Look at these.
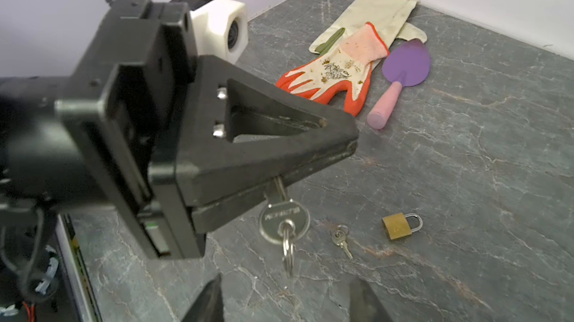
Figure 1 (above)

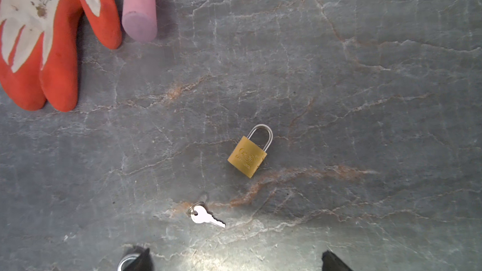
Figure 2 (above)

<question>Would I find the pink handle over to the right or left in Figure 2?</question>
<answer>left</answer>
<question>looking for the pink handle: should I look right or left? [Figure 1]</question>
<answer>right</answer>
